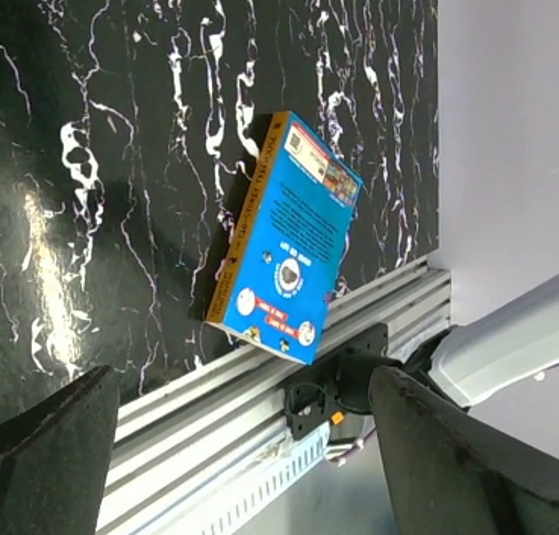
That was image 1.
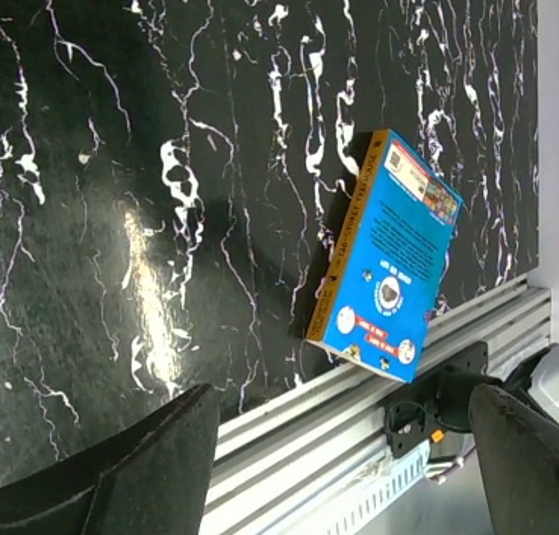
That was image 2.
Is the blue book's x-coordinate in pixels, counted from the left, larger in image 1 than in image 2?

No

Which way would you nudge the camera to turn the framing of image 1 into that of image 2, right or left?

Left

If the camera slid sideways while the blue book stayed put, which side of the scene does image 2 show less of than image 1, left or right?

Right

